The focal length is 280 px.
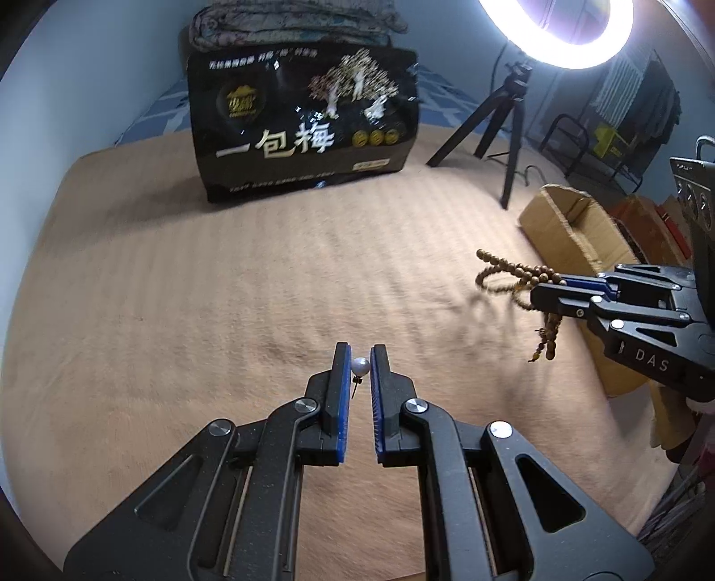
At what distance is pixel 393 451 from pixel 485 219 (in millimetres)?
302

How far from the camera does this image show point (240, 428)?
0.234 feet

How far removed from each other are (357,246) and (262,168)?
11.5 cm

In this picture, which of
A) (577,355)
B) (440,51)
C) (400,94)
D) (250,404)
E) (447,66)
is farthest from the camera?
(447,66)

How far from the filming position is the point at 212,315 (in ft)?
0.592

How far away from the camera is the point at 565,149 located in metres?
1.722

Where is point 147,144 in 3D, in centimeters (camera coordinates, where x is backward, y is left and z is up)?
(-28.7, 31.9, 20.8)

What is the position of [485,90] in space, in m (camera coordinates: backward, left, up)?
(-1.360, -0.848, 1.274)

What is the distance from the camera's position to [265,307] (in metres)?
0.192

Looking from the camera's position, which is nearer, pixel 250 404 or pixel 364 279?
pixel 250 404

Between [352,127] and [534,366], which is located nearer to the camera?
[534,366]

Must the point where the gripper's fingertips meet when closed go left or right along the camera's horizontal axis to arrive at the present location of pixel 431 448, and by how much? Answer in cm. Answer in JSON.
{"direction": "right", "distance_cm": 2.0}

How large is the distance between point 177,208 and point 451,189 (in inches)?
12.61

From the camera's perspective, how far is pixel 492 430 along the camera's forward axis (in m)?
0.064

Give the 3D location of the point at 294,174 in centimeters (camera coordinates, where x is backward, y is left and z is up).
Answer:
(-25.2, 6.2, 10.6)

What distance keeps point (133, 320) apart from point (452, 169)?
1.361 feet

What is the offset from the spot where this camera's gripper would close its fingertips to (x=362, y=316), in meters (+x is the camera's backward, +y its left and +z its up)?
(-0.072, -0.003, 0.009)

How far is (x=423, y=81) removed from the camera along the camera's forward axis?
75.9cm

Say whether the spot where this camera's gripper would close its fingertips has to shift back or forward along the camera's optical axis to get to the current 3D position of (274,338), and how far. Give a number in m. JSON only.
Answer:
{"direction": "forward", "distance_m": 0.051}

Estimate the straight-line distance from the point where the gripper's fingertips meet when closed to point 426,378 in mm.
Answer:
78

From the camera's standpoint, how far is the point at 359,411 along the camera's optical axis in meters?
0.163

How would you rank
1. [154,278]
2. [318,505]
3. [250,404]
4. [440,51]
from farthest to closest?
1. [440,51]
2. [154,278]
3. [250,404]
4. [318,505]

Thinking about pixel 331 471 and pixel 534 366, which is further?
pixel 534 366

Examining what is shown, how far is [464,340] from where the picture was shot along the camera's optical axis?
8.01 inches

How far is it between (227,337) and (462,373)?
0.172 meters

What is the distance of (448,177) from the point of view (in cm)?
34.0

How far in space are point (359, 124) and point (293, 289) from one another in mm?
177
